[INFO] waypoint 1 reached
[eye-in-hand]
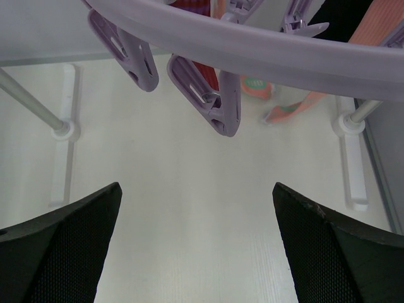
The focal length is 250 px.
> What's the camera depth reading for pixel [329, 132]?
558 millimetres
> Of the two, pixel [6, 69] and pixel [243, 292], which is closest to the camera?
pixel [243, 292]
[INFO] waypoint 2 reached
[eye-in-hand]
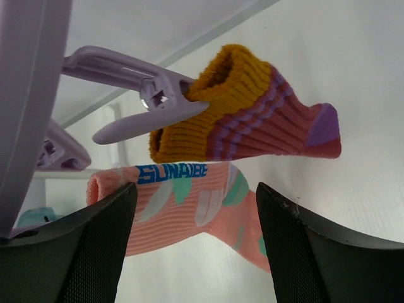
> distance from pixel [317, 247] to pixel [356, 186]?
311 millimetres
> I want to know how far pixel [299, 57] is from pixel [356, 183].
210 millimetres
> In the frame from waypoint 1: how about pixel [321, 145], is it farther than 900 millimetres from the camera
no
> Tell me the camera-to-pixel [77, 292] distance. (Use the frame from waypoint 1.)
97 millimetres
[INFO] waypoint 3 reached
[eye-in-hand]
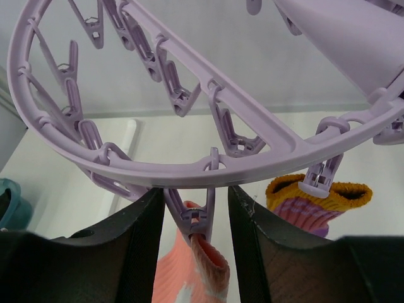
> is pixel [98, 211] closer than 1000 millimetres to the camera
yes
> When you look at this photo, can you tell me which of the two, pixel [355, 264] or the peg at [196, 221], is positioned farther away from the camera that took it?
the peg at [196, 221]
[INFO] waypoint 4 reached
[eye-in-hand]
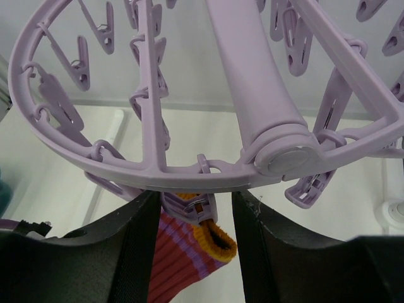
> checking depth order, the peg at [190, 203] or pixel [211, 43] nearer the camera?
the peg at [190, 203]
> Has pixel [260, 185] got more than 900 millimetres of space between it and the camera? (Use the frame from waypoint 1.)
no
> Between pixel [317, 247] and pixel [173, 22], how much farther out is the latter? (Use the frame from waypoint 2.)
406 millimetres
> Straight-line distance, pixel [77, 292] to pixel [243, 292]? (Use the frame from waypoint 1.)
429 millimetres
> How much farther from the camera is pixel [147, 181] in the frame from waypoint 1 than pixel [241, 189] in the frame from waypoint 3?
405 millimetres
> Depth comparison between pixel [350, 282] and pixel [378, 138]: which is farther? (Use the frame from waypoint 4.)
pixel [378, 138]
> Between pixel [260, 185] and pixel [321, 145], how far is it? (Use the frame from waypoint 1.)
170 millimetres
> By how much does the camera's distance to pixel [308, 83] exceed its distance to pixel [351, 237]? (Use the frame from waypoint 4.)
111 millimetres
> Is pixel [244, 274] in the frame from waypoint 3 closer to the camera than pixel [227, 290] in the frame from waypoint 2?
yes
